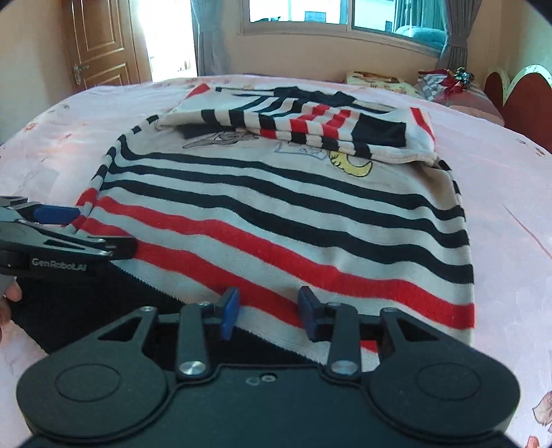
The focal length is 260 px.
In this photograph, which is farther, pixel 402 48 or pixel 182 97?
pixel 402 48

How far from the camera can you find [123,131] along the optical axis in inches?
15.57

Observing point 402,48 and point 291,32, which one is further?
point 291,32

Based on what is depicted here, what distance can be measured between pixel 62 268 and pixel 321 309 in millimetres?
149

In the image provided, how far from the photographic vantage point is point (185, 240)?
0.620ft

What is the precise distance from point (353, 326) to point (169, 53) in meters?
4.34

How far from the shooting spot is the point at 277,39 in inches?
61.39

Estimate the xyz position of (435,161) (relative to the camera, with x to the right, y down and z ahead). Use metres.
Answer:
(0.188, -0.085, 0.245)

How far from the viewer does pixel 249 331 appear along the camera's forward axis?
14.5 cm

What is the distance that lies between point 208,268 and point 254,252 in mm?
34

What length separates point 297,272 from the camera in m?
0.17

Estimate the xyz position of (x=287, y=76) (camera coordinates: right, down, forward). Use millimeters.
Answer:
(122, -1242, 1737)

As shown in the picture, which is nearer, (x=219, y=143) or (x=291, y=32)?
(x=219, y=143)

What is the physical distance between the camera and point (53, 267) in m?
0.11

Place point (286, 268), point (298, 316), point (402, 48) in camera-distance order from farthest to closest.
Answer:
1. point (402, 48)
2. point (286, 268)
3. point (298, 316)

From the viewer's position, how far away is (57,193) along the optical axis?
268 mm

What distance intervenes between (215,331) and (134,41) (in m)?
2.90

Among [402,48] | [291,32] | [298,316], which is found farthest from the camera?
[291,32]

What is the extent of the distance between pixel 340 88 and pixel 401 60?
60.53 inches

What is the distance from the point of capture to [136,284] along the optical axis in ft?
0.54

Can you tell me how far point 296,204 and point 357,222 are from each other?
0.06m

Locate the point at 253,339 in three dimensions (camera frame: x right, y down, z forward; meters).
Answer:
(-0.011, 0.061, 0.141)

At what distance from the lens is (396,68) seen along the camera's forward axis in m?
1.44
